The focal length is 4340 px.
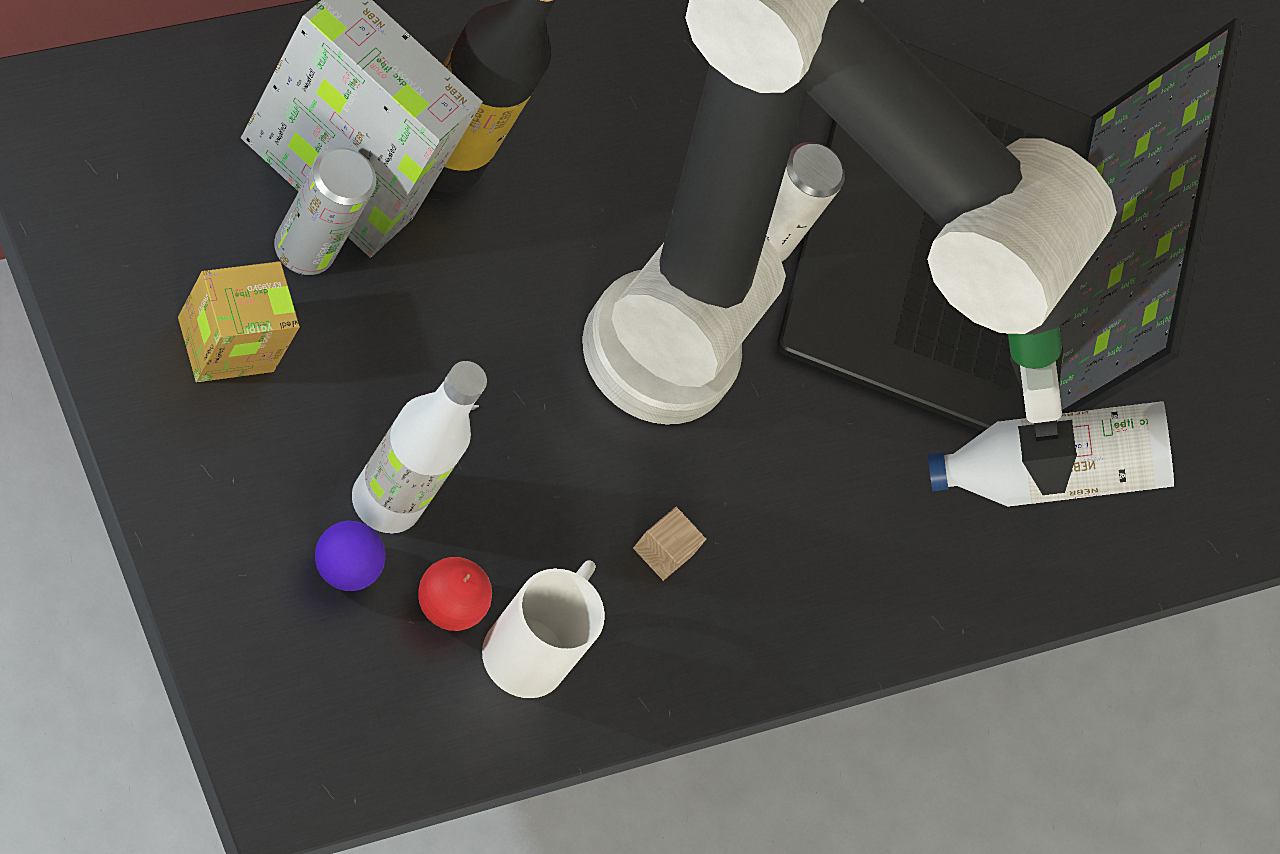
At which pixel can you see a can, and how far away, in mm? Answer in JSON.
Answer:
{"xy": [325, 211], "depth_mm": 3525}

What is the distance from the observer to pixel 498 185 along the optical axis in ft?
12.21

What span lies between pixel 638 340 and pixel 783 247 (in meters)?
0.21

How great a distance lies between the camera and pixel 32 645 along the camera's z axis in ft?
13.57

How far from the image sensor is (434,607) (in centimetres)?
348.6

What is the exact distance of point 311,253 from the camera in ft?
11.76

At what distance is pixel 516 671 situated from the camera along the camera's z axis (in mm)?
3485

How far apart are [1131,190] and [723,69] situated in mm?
640

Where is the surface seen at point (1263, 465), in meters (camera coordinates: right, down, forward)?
(0.554, 0.034, 3.858)

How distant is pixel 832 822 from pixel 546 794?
0.30m

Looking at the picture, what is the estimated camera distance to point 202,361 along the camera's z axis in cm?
352.3

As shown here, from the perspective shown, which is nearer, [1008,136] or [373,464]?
[373,464]

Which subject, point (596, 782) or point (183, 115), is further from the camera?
point (596, 782)

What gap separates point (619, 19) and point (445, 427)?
582 mm

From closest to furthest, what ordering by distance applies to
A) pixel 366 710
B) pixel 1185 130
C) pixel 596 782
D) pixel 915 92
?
pixel 915 92
pixel 366 710
pixel 1185 130
pixel 596 782

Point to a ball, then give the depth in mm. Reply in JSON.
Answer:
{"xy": [350, 555], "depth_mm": 3464}

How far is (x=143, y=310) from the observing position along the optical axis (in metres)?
3.56

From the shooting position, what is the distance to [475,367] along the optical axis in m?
3.37

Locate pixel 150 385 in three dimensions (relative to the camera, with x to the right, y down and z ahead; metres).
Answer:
(-0.398, -0.034, 3.531)
